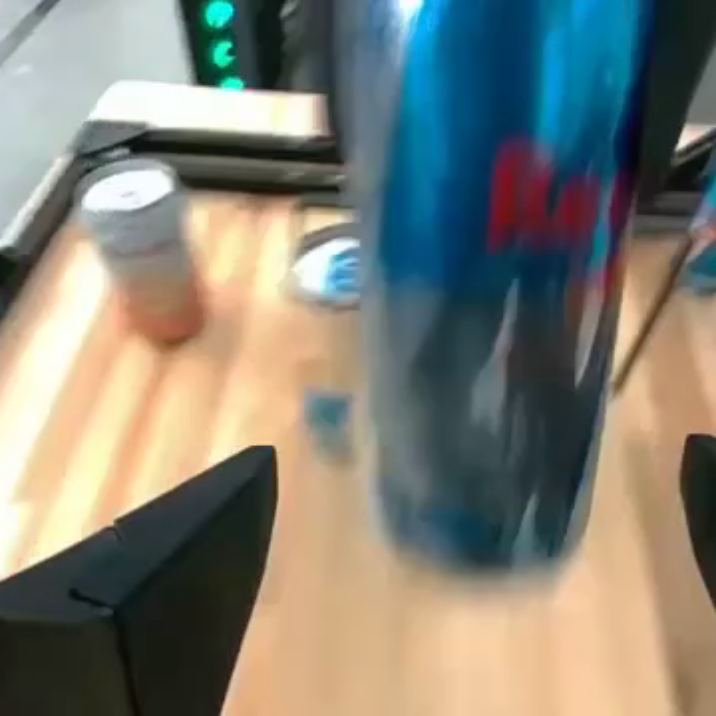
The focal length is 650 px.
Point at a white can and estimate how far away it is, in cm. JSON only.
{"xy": [132, 201], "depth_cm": 40.1}
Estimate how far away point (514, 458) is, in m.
0.121
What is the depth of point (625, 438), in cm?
45.4
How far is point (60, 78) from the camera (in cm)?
245.5
